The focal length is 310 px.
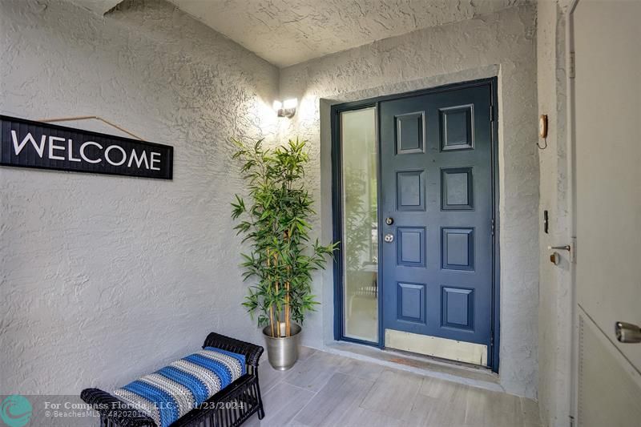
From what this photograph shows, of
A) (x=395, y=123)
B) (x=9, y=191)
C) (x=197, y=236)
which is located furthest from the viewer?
(x=395, y=123)

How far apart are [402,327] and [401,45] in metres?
2.23

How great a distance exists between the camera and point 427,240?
7.89ft

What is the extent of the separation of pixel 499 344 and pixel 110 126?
2830 millimetres

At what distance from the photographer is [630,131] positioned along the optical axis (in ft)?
2.59

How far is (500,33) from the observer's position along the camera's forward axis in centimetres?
202

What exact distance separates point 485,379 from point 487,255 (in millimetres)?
854

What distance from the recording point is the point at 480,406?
191 centimetres

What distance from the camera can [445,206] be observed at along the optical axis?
234 centimetres

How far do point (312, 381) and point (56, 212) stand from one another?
6.17ft

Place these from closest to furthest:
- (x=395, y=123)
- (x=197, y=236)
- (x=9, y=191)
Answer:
(x=9, y=191)
(x=197, y=236)
(x=395, y=123)

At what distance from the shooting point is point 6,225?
130cm

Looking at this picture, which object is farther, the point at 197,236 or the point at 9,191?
the point at 197,236

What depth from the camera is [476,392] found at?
2059 mm

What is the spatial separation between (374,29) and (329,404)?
8.59 feet

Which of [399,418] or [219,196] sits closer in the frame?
[399,418]

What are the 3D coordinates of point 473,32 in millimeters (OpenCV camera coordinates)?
(1052, -1241, 2096)

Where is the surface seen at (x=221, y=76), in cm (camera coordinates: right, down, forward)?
(-74, -103, 230)

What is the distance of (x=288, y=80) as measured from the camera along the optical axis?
2820 mm

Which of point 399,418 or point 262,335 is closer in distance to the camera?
point 399,418

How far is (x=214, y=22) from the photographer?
214 centimetres

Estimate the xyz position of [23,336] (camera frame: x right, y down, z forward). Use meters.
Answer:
(-1.30, 0.54, 1.34)

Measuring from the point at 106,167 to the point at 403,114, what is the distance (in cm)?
208
